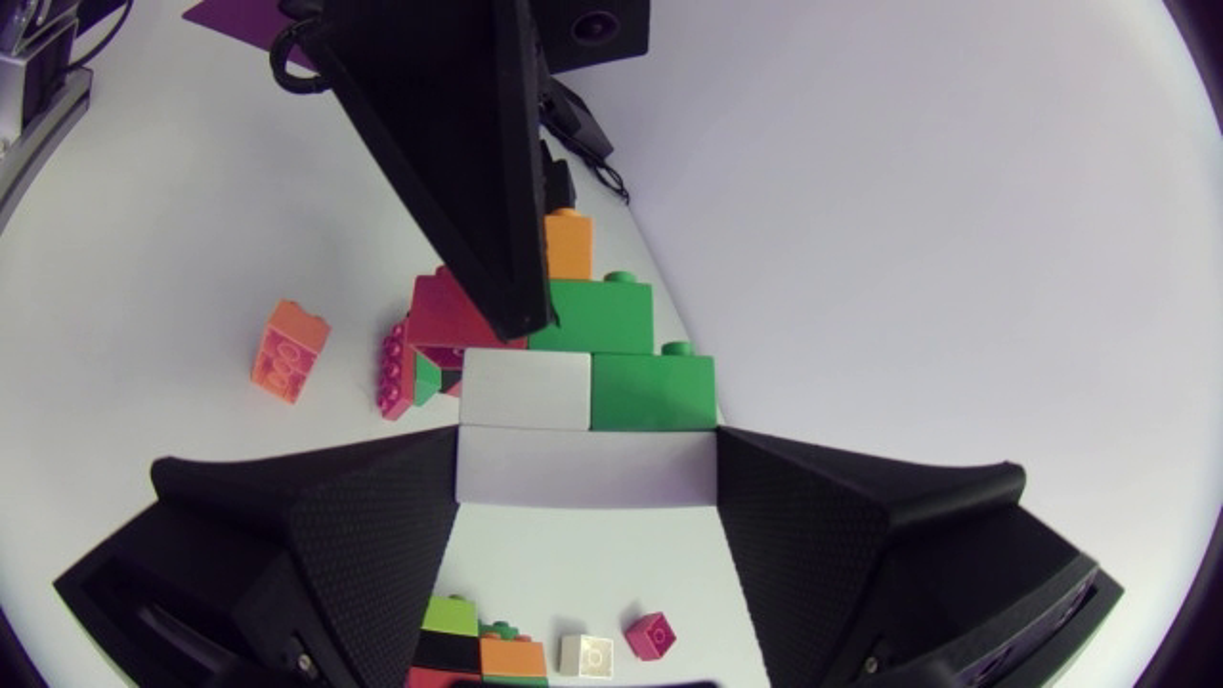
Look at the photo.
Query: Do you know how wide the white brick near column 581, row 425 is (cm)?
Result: approx. 2.0 centimetres
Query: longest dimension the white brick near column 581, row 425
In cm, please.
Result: approx. 3.4 centimetres
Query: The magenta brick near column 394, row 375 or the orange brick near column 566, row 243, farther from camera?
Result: the magenta brick
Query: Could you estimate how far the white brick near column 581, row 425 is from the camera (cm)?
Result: approx. 10.9 centimetres
